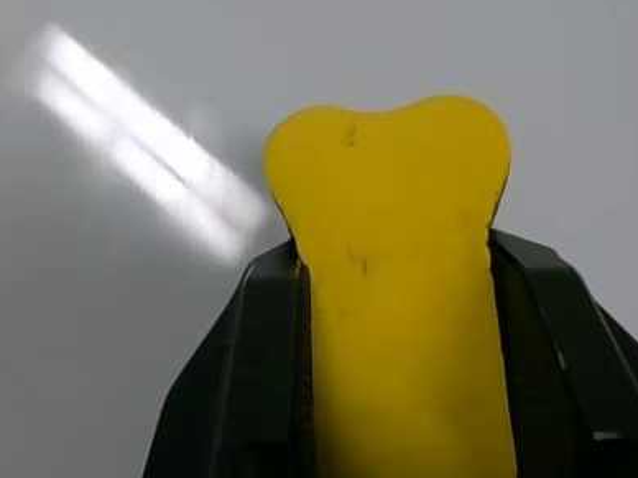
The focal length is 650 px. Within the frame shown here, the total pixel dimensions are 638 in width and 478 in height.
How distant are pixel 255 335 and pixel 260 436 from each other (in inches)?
0.55

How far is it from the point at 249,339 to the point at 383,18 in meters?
0.087

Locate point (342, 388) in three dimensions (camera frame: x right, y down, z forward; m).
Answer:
(0.003, 0.019, 0.085)

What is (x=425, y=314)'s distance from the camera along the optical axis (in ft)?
0.284

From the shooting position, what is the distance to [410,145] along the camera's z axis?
0.096m

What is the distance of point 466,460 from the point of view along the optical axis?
0.080m

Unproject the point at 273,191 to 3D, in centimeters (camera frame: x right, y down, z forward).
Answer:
(-0.7, -0.7, 9.5)

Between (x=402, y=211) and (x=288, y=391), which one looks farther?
(x=402, y=211)

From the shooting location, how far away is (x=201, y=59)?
0.427ft

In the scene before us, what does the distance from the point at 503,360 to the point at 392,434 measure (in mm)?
18

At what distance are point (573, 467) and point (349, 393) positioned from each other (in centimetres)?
2.9

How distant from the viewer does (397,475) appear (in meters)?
0.081

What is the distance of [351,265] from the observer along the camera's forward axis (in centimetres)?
9.0

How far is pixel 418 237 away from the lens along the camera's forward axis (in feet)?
0.298

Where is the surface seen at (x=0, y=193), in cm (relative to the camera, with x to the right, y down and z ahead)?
(-6.0, -0.9, 12.2)

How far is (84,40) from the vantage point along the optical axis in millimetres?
129

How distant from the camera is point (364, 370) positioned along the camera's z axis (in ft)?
0.280

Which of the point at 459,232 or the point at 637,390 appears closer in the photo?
the point at 637,390
